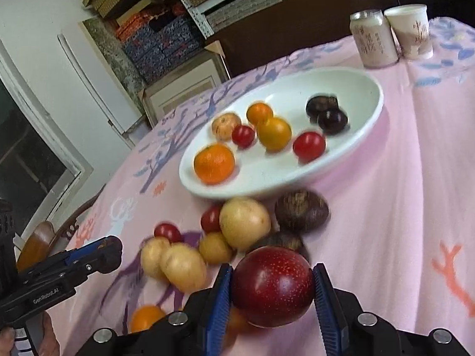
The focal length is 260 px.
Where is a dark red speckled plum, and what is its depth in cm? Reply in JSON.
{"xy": [272, 287], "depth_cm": 10.2}
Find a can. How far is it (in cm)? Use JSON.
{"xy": [373, 40], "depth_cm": 31.1}
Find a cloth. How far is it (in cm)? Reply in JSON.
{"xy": [460, 171], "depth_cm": 16.0}
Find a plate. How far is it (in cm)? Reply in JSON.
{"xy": [340, 148], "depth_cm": 19.3}
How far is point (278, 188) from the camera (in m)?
0.206
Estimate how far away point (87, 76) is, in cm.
106.9
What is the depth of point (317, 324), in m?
0.147
